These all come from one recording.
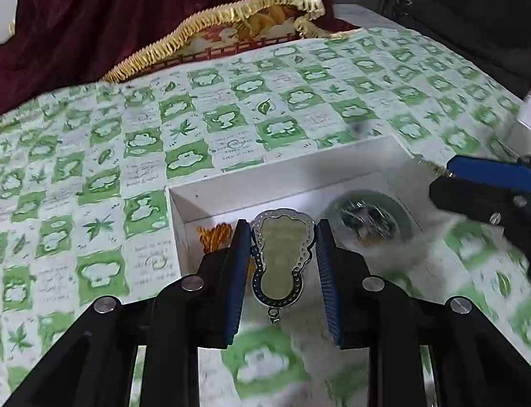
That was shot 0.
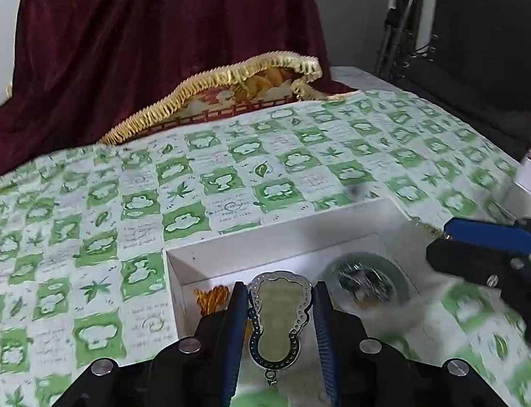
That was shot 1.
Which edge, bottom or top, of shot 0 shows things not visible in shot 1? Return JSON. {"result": "bottom"}
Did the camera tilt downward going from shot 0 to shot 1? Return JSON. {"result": "no"}
